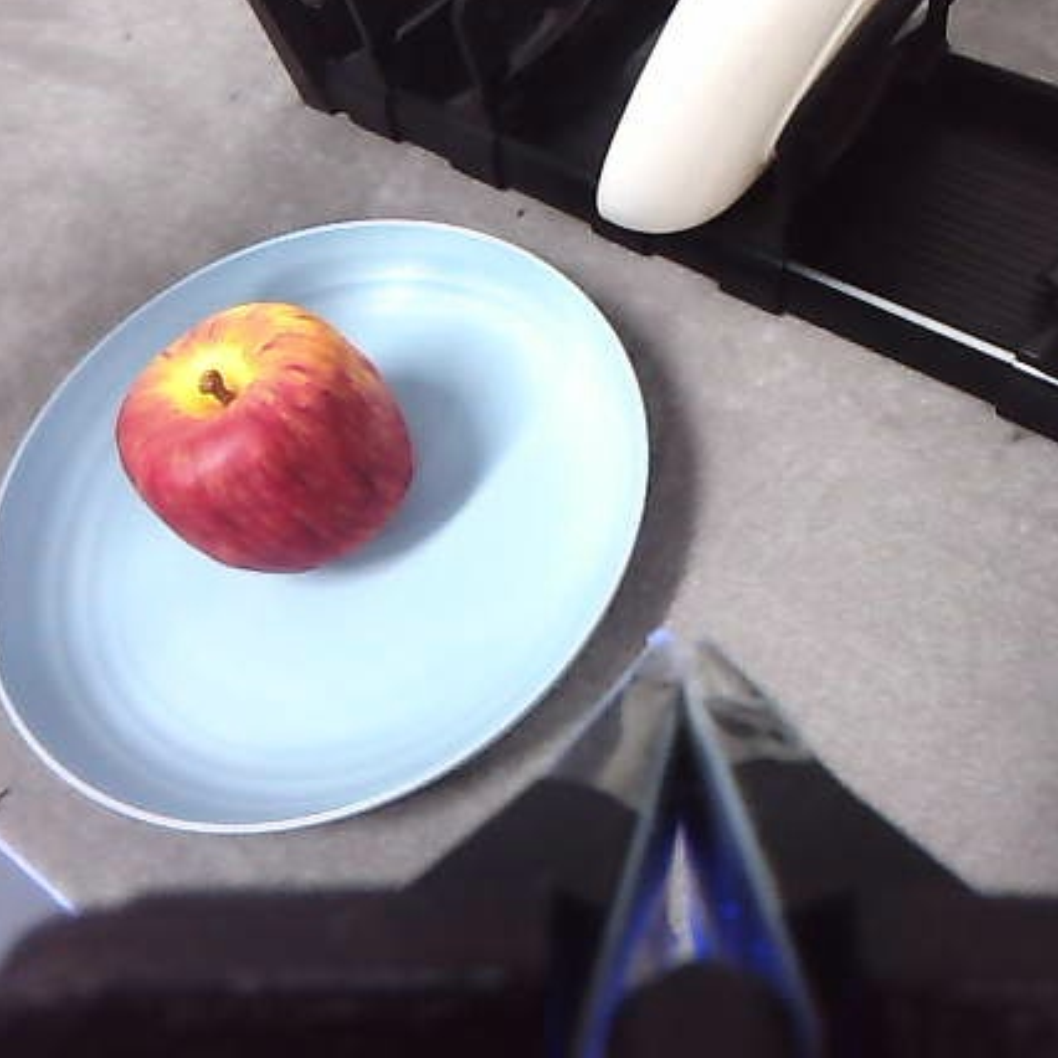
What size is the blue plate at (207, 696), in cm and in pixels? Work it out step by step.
Physical size ≈ 19.8 cm
Endpoints: (7, 710), (619, 343)
Size in pixels = √((619 - 7)² + (710 - 343)²) = 714 px
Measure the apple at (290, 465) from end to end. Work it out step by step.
Physical size ≈ 7.5 cm
Endpoints: (171, 346), (366, 541)
Size in pixels = √((366 - 171)² + (541 - 346)²) = 276 px
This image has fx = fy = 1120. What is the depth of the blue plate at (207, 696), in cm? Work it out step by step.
Distance = focal length · physical size / size in pixels = 1120 · 19.8 / 714 = 31.1 cm
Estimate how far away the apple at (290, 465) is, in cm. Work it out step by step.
Distance = focal length · physical size / size in pixels = 1120 · 7.5 / 276 = 30.4 cm
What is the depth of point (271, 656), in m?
0.326
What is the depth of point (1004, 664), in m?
0.301
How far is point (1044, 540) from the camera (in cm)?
31.7
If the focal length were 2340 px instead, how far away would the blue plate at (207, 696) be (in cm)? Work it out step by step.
Distance = focal length · physical size / size in pixels = 2340 · 19.8 / 714 = 64.9 cm
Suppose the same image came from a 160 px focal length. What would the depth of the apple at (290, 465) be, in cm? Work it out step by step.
Distance = focal length · physical size / size in pixels = 160 · 7.5 / 276 = 4.3 cm
